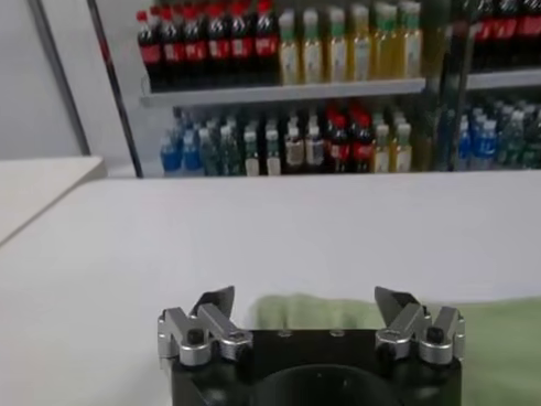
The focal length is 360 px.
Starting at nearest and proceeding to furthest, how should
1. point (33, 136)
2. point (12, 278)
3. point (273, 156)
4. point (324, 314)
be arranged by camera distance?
1. point (324, 314)
2. point (12, 278)
3. point (273, 156)
4. point (33, 136)

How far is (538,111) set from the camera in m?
1.12

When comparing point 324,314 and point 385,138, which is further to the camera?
point 385,138

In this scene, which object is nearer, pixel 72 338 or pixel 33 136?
pixel 72 338

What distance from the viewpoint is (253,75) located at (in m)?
1.16

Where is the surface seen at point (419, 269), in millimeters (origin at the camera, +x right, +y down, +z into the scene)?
(111, 49, 263)

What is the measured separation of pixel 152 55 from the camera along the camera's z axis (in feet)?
3.78

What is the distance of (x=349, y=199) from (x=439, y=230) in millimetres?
89

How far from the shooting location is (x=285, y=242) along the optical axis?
1.002 ft

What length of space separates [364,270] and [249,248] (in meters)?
0.10

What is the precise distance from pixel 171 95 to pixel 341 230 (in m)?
1.01

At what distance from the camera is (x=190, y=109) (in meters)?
1.48

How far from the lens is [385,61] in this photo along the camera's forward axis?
1.10 metres

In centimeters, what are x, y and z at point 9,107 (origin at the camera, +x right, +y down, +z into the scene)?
(-137.3, -50.1, 194.6)

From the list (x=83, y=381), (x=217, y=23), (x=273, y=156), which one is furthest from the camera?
(x=273, y=156)

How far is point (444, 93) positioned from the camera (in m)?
1.01

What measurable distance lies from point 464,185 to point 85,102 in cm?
199.1

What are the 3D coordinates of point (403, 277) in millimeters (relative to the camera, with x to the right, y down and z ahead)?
(97, 54, 258)

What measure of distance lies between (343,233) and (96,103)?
1937 millimetres

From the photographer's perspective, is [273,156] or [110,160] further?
[110,160]

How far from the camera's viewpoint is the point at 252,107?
1406 millimetres

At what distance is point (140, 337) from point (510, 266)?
0.26 m

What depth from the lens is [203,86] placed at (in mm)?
1178
